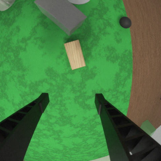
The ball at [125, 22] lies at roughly 18.1 cm from the camera.
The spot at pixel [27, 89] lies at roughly 24.8 cm from the camera.
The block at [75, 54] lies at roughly 19.9 cm from the camera.
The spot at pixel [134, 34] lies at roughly 91.2 cm from the camera.
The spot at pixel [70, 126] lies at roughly 34.2 cm from the camera.
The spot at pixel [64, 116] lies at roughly 31.3 cm from the camera.
